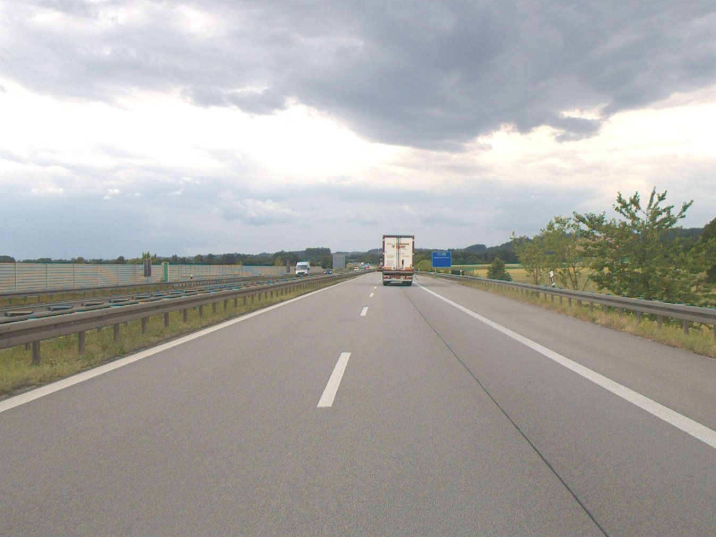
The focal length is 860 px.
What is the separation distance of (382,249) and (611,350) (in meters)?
53.8

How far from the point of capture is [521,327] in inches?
887

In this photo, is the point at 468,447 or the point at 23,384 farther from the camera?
the point at 23,384

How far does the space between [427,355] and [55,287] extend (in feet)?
152

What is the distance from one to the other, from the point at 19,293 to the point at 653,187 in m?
32.4

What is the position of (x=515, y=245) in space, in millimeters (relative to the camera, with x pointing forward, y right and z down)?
(73619, 13593, -1907)

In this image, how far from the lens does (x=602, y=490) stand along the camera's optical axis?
5910 millimetres

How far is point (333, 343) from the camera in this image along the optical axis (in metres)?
17.3

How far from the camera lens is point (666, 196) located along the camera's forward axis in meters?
36.5

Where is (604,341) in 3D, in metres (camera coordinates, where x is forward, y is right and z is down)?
(18.00, 5.21, 1.47)

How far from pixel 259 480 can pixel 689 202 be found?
35605 mm

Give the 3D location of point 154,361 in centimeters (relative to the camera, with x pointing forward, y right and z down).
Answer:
(1391, -325, 143)

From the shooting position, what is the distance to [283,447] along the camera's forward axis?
24.2 ft

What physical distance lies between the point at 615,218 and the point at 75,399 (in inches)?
1333

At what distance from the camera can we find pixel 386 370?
12766 millimetres

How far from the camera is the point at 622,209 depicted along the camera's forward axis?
39362 mm

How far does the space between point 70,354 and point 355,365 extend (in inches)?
201

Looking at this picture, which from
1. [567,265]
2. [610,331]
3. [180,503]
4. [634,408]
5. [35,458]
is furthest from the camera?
[567,265]

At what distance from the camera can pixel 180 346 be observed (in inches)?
652

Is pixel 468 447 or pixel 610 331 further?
pixel 610 331

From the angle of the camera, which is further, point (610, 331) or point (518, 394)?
point (610, 331)

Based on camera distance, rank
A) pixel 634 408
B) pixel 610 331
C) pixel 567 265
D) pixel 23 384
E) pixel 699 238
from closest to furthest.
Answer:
1. pixel 634 408
2. pixel 23 384
3. pixel 610 331
4. pixel 699 238
5. pixel 567 265

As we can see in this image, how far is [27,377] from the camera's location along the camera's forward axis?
38.7ft
